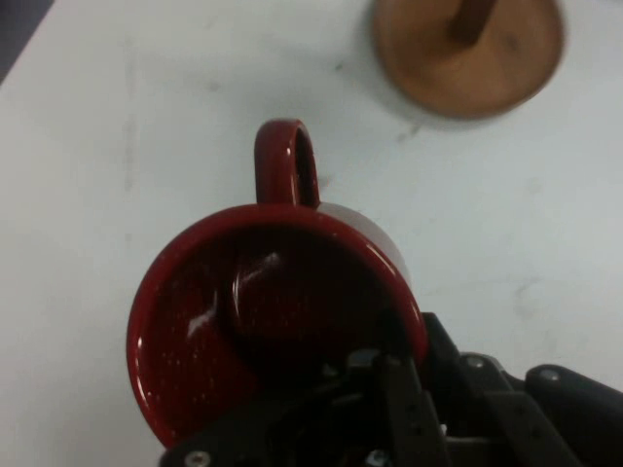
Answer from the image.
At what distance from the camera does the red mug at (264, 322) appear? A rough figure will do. Around 22 cm
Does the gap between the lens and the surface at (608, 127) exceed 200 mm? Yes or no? Yes
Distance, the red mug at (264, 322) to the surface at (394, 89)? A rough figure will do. Around 29 cm
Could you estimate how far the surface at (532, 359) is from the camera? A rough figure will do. Around 41 cm
